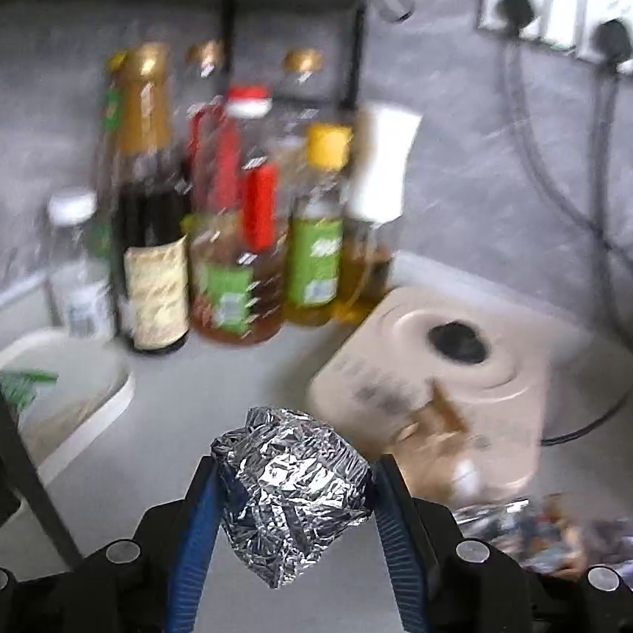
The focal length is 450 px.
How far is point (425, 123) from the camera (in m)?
0.384
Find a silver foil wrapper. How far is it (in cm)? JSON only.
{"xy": [293, 479], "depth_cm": 10.6}
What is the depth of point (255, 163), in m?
0.311
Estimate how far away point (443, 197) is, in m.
0.414
